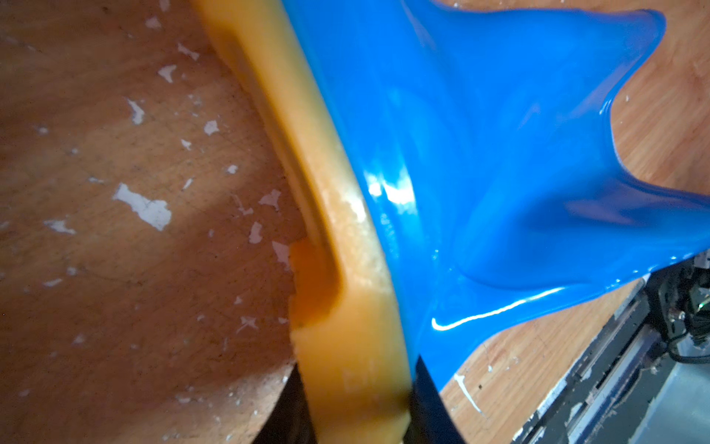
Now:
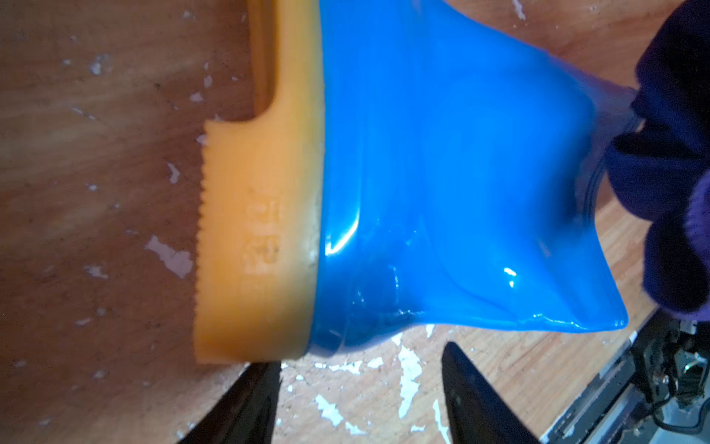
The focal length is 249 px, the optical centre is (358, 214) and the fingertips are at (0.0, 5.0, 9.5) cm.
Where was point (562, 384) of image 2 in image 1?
[579, 326]
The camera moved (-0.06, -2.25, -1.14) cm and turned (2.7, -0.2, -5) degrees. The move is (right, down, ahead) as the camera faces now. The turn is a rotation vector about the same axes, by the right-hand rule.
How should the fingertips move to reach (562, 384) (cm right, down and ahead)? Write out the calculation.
In image 1: (579, 326)
Lens distortion: small, but non-square pixels can throw off triangulation
Depth by eye ≈ 20.1 cm
Right of the camera ≈ 16.5 cm
Down from the camera ≈ 12.9 cm
From the fingertips = (right, down, depth) - fingertips = (16.5, 12.9, 20.1) - (0.0, 5.0, 9.5) = (16.5, 7.9, 10.6) cm
Between the fingers? no
